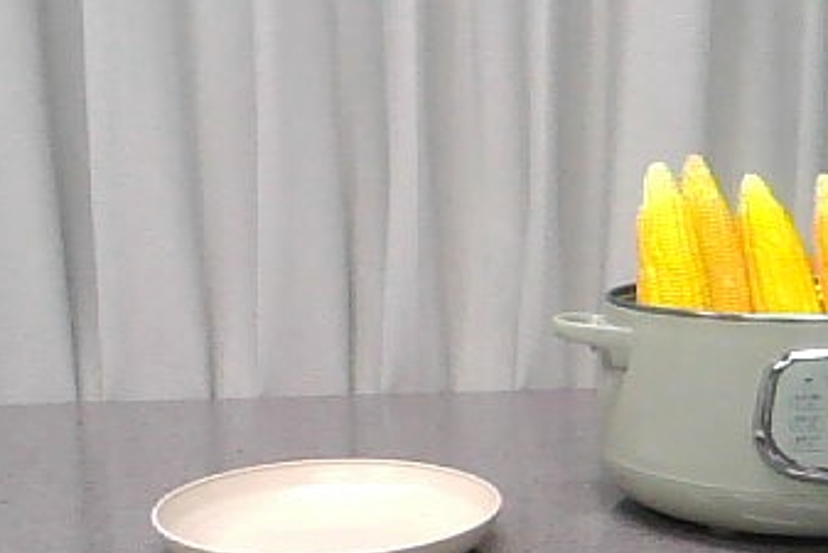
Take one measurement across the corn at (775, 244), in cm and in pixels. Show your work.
Actual size ≈ 4.0 cm
Endpoints: (745, 253), (802, 238)
Size in pixels = √((802 − 745)² + (253 − 238)²) = 59 px
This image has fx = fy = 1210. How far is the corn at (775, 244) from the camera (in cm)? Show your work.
Depth = focal length × actual size / size in pixels = 1210 × 4.0 / 59 = 82.0 cm
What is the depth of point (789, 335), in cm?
66.3
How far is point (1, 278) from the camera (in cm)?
109.8
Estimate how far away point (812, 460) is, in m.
0.66
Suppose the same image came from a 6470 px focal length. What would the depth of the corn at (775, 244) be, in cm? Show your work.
Depth = focal length × actual size / size in pixels = 6470 × 4.0 / 59 = 438.6 cm
